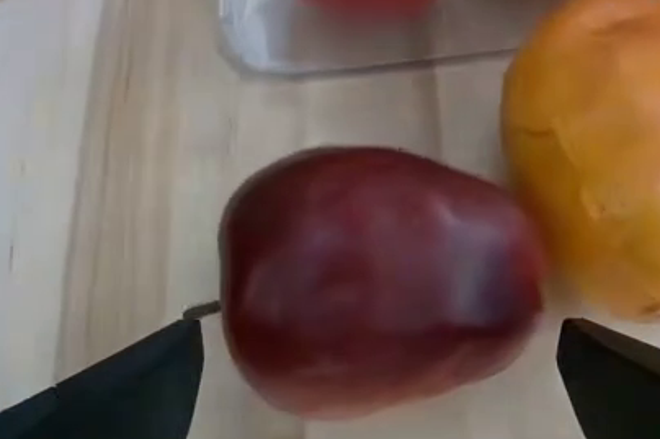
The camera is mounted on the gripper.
end-effector offset to the orange fruit seen at (642, 147) (cm): 5.3 to the right, 3.8 up, 1.7 forward
the dark red apple seen at (379, 278) side-to-side offset from the gripper axis (cm): 0.3 to the left
Up/down (gripper camera) from the tool axis to the dark red apple seen at (379, 278): up
